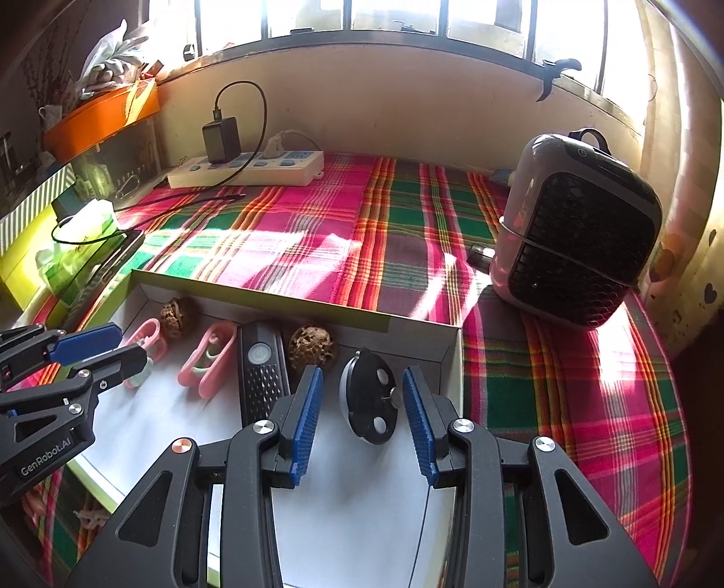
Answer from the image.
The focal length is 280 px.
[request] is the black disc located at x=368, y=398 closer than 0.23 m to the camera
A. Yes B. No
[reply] A
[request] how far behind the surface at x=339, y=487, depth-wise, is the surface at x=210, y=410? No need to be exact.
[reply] 0.02 m
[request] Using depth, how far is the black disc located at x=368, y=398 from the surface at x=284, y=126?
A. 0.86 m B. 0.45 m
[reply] B
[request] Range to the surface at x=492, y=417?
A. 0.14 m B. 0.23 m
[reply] A
